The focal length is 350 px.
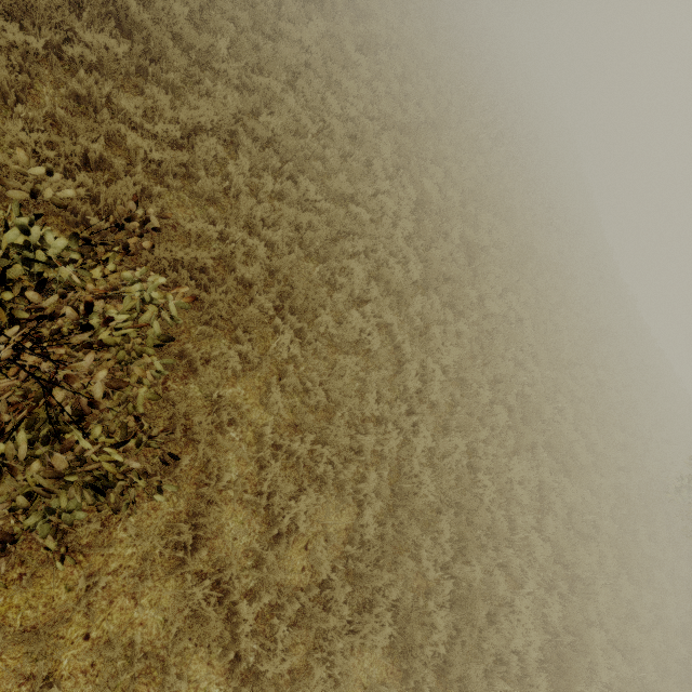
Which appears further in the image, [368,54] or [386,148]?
[368,54]

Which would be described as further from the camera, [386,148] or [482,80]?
[482,80]

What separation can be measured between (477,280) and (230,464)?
9.17 metres

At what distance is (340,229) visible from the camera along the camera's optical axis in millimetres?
7824

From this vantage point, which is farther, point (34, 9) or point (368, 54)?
point (368, 54)

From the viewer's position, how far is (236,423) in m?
4.78

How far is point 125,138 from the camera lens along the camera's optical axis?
5.04 metres

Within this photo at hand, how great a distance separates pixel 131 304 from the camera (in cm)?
180

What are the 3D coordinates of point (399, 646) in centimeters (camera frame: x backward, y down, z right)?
(-486, 421, 75)

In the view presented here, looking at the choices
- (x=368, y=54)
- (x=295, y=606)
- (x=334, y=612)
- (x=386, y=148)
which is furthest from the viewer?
(x=368, y=54)

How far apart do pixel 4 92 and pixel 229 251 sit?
3.27m

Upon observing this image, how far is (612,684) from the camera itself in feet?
25.6

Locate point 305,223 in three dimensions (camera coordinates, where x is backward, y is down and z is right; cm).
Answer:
(-666, -236, -78)

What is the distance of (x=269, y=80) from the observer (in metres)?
8.00

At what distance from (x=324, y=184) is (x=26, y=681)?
29.8 feet

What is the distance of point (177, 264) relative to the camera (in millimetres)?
4961

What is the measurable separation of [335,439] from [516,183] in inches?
773

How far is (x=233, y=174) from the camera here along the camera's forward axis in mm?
6266

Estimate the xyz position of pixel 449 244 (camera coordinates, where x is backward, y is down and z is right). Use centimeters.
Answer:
(-1052, -307, 314)

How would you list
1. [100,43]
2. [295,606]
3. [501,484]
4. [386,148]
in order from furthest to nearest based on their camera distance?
[386,148]
[501,484]
[100,43]
[295,606]

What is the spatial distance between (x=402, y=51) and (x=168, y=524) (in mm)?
19575

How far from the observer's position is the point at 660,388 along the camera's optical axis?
22391 mm
